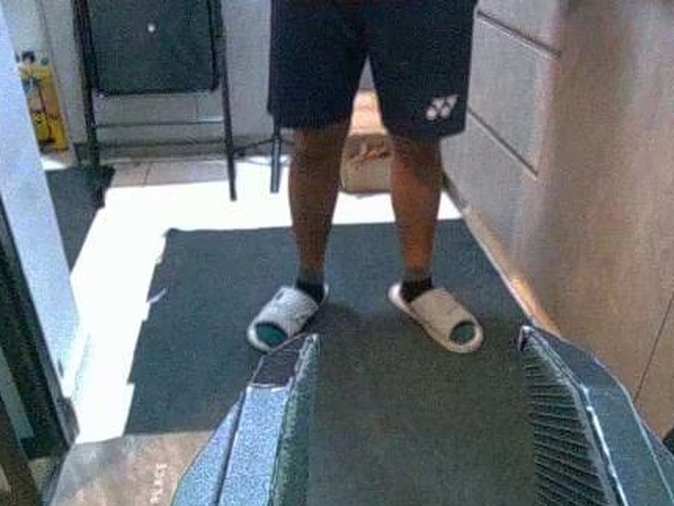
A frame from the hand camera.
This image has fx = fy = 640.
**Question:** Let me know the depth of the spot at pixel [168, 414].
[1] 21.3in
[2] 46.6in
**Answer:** 2

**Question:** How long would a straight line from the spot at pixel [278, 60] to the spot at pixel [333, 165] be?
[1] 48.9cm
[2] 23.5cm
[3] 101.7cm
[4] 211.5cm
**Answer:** 2

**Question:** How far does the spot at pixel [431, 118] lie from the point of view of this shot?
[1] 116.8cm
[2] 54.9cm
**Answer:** 1

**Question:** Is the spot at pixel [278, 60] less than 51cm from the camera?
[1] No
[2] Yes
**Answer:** 1

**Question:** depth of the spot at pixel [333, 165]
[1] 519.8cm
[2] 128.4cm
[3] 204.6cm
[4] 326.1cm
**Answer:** 2

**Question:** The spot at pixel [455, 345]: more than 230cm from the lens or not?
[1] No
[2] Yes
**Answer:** 1

